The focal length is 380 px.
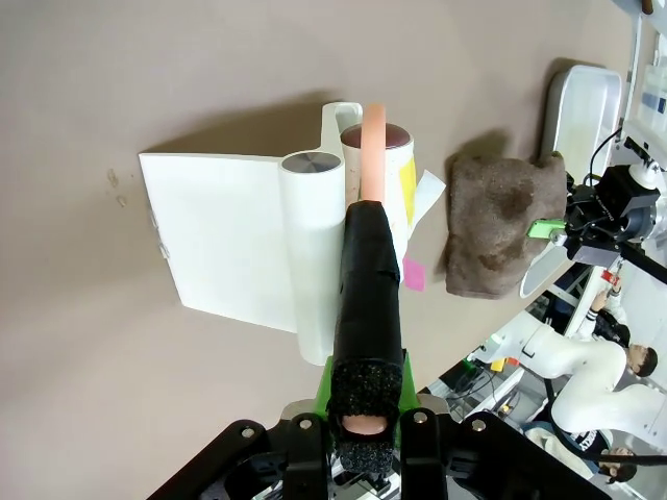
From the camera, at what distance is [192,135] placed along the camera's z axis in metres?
0.188

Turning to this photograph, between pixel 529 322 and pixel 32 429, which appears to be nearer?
pixel 32 429

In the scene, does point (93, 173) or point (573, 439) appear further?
point (573, 439)

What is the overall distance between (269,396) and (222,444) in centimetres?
26.4

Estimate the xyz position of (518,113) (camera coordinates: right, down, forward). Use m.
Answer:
(0.201, -0.156, 0.360)

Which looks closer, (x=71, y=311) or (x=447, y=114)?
(x=71, y=311)

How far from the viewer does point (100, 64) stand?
0.140 m

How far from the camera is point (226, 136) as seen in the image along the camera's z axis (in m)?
0.201

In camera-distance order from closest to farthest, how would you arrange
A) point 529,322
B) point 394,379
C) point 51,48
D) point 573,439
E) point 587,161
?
point 394,379
point 51,48
point 587,161
point 529,322
point 573,439

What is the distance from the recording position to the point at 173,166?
0.170 meters

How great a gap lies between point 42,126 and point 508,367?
51.73 inches

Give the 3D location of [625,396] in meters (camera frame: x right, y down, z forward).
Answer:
(0.639, 0.309, 0.611)

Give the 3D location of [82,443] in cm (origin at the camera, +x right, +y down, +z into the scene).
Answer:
(-20.4, 15.2, 23.0)

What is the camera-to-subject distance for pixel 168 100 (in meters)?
0.171

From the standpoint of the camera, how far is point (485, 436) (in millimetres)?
93

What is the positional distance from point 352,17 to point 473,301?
16.18 inches

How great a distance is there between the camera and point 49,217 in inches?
6.21

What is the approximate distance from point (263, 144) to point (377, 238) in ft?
0.358

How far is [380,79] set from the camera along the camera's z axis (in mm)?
241

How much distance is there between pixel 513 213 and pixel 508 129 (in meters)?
0.098

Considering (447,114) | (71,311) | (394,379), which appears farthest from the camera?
(447,114)

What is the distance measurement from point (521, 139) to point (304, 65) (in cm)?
29.6

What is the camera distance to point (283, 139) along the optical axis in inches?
8.77
